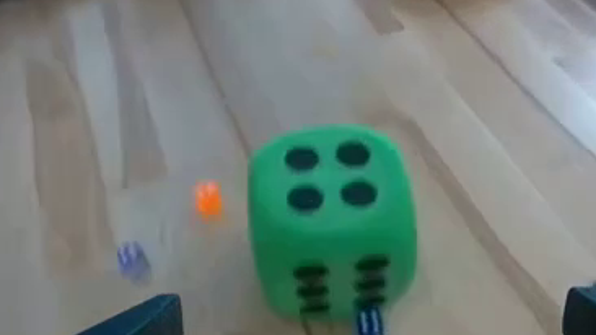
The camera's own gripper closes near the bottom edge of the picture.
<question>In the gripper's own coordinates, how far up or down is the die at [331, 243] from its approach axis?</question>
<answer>32 millimetres down</answer>
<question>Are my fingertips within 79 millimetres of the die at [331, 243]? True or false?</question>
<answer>false</answer>
